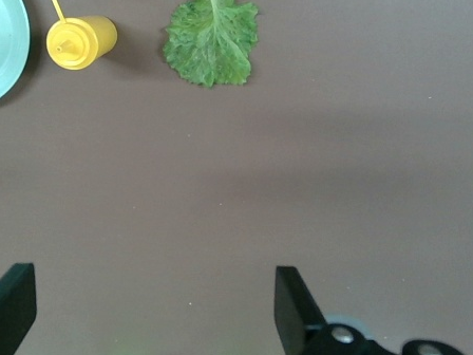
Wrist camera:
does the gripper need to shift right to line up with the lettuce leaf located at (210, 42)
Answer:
yes
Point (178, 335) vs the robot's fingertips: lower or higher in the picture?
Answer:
lower
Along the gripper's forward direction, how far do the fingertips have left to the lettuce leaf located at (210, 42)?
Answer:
around 34.7 cm
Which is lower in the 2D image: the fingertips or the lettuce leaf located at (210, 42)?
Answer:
the fingertips
